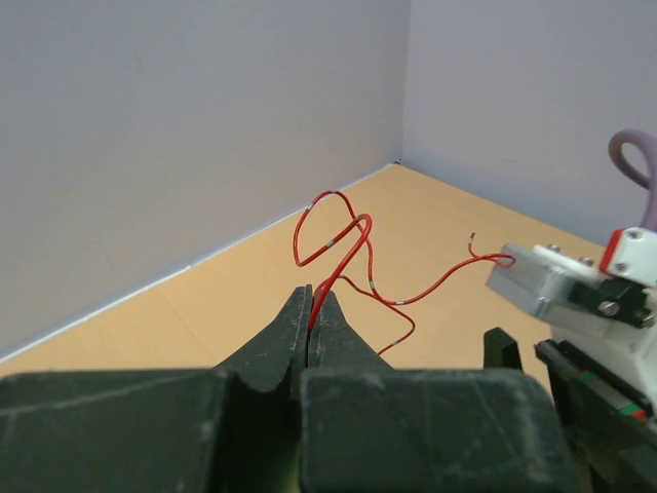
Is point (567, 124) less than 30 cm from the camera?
Nope
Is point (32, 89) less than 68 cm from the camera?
Yep
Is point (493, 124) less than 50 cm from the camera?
Nope
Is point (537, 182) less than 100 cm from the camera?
Yep
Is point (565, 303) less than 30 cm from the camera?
Yep
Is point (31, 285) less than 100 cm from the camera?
Yep
